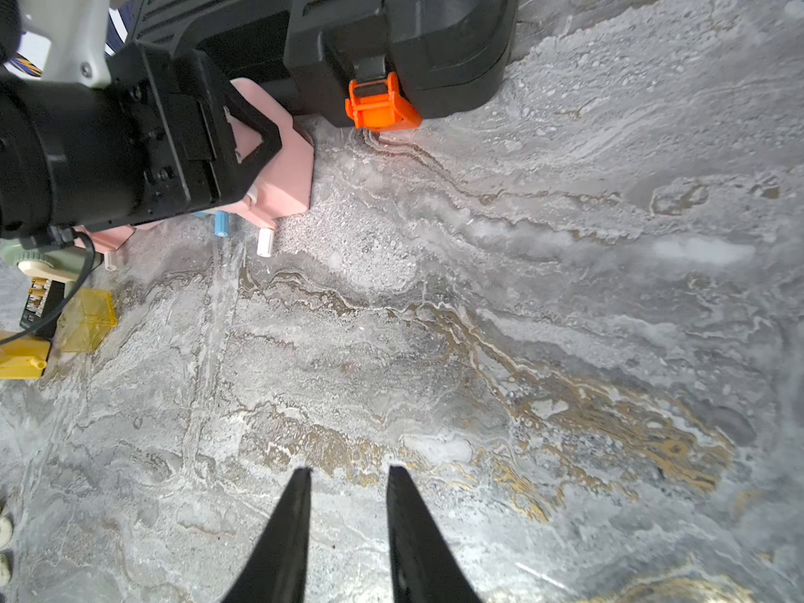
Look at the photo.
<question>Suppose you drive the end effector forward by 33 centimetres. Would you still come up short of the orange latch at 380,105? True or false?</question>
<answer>False</answer>
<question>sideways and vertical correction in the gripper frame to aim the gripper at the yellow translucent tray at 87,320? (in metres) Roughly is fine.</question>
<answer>Shift 0.29 metres left and 0.10 metres down.</answer>
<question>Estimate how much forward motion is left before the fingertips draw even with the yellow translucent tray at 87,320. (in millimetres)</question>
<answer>248 millimetres forward.</answer>
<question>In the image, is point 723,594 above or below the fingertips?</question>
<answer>In the image, point 723,594 is below the fingertips.</answer>
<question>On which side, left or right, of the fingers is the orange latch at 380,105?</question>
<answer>Confirmed: right.</answer>
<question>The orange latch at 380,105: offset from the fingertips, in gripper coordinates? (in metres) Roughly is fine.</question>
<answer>Shift 0.02 metres right, 0.09 metres up and 0.18 metres forward.</answer>
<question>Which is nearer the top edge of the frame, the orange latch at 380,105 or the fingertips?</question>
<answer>The orange latch at 380,105 is closer to the top edge than the fingertips.</answer>
